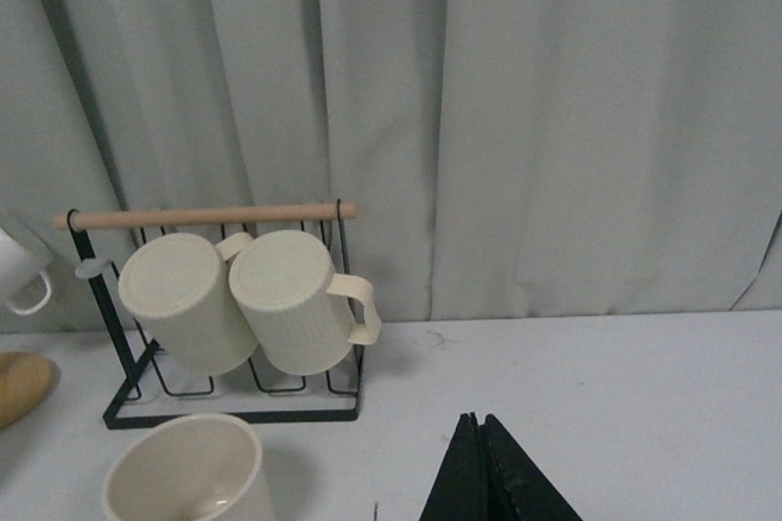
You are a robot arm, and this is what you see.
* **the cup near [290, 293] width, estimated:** 3.1 inches.
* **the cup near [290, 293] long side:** 4.6 inches.
